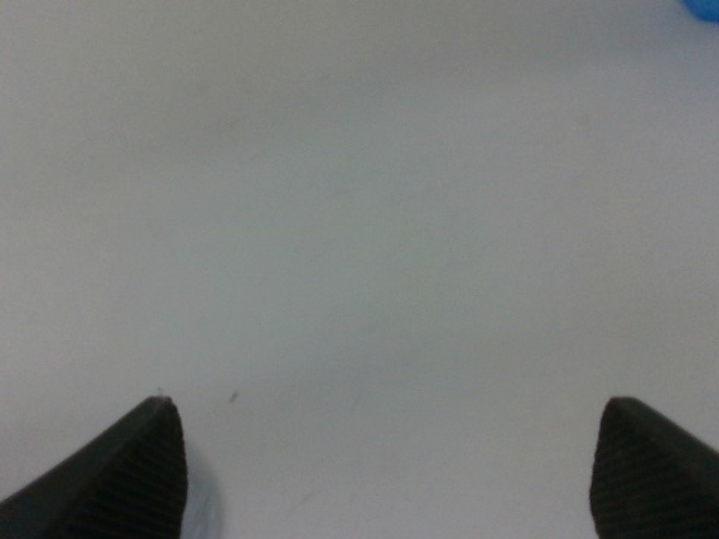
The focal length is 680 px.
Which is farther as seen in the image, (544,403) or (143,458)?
(544,403)

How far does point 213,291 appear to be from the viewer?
1.333 feet

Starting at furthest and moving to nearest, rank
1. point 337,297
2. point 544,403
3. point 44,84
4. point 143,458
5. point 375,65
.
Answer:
point 44,84, point 375,65, point 337,297, point 544,403, point 143,458

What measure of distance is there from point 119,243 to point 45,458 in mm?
138

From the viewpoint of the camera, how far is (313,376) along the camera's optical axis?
37.5 cm

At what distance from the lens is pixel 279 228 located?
1.338ft

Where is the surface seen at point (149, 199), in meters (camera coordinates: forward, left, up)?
(0.441, 0.138, 0.046)

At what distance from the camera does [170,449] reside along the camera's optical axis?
109 millimetres

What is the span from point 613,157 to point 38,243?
368 mm

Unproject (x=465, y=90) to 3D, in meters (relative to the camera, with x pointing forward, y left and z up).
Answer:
(0.404, -0.062, 0.106)

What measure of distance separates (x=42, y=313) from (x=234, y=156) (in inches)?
6.34

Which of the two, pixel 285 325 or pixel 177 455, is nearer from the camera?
pixel 177 455

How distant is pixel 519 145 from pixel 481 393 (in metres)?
0.140

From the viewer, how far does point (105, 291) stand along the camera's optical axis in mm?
427

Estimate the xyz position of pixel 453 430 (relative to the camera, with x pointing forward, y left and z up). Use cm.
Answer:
(34.7, -4.8, -8.2)

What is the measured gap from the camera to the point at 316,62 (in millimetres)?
438

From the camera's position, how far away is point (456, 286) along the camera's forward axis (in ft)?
1.213

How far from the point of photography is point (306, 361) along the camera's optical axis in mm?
378

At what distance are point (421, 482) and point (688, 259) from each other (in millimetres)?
174

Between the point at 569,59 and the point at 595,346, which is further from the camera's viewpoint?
the point at 569,59

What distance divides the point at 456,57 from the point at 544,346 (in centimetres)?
18.3

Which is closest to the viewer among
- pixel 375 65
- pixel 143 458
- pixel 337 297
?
pixel 143 458

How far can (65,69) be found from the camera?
19.93 inches
